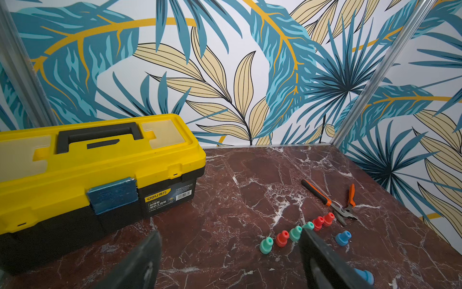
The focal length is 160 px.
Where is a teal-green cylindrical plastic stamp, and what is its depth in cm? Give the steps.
Pixel: (267, 243)
Endpoints: (263, 253), (268, 236)
Size in pixels = sqrt((268 - 263)^2 + (253 - 236)^2) = 18 px
Real size: about 3.9 cm
Distance from the camera = focal length * real size / size in pixels = 160 * 3.9 / 18 = 34.7 cm
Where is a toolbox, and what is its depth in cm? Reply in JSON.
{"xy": [87, 178], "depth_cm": 24.6}
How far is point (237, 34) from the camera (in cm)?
48.5
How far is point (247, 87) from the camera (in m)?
0.591
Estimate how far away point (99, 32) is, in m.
0.388
